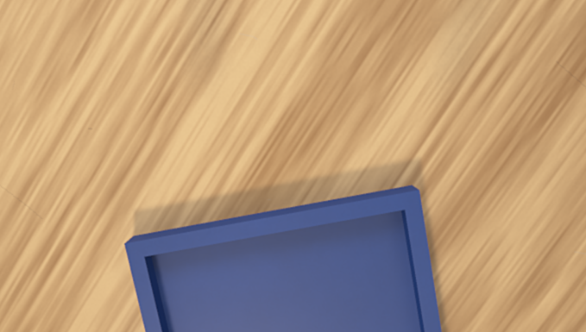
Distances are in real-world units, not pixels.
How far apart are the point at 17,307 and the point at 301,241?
0.386 ft

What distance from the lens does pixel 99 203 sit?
0.614 ft

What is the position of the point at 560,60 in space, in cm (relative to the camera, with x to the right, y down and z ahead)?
(9.8, -3.9, 18.1)

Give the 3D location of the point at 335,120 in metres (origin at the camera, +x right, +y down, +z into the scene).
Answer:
(0.016, -0.017, 0.183)

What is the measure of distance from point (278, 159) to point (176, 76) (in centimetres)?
4.9

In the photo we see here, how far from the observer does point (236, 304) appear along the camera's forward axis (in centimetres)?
19.0

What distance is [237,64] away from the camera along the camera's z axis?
18.0cm

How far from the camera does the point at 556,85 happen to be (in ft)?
0.597

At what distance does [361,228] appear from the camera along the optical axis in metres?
0.186

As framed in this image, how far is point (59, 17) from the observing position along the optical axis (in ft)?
0.583

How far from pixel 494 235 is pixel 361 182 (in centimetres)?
5.6

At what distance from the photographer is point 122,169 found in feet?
0.608

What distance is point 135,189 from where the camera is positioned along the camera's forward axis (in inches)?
7.34

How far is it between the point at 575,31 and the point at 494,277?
0.316 feet
